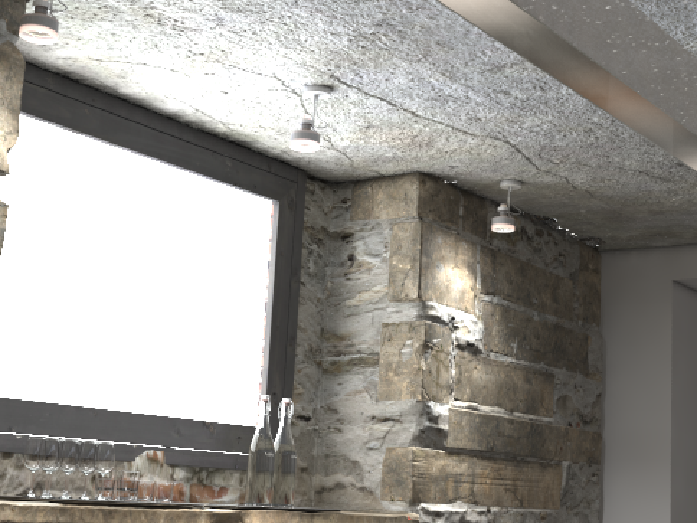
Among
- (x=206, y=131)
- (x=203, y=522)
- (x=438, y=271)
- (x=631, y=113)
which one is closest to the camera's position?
(x=631, y=113)

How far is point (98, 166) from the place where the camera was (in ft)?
11.3

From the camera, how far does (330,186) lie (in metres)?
4.27

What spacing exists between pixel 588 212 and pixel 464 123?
44.4 inches

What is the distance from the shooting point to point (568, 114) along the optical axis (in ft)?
11.2

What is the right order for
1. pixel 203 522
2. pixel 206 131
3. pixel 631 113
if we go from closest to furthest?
1. pixel 631 113
2. pixel 203 522
3. pixel 206 131

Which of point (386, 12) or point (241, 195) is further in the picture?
point (241, 195)

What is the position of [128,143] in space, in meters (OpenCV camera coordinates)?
(-0.60, -0.32, 3.51)

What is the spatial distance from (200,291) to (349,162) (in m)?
0.65

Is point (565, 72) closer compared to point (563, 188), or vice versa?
point (565, 72)

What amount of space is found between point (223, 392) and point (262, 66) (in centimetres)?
108

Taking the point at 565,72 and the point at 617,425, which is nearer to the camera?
the point at 565,72

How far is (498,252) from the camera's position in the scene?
174 inches

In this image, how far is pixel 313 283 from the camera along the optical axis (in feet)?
13.6

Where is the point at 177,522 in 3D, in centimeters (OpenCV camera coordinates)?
(-40, 61, 302)

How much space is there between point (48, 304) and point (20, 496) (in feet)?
1.64

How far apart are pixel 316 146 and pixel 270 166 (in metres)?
0.76

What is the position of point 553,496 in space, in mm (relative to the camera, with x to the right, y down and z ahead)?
(748, 856, 4628)

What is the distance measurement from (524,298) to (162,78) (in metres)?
1.76

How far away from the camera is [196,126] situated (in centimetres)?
373

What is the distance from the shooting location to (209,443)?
3.70m

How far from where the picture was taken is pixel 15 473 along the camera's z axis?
3149 millimetres

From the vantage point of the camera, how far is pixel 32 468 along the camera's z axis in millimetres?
2900
